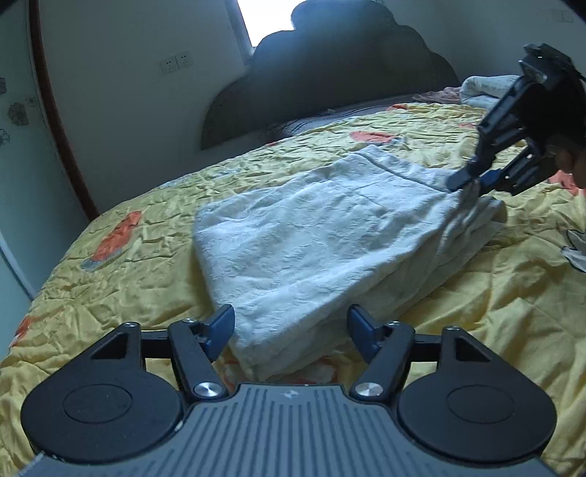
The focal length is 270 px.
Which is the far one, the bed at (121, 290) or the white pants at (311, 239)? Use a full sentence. For the bed at (121, 290) versus the white pants at (311, 239), the deeper object is the bed.
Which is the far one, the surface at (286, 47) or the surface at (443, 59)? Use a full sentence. For the surface at (286, 47) versus the surface at (443, 59), the deeper object is the surface at (443, 59).
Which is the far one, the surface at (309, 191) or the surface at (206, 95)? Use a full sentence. For the surface at (309, 191) versus the surface at (206, 95), the deeper object is the surface at (206, 95).
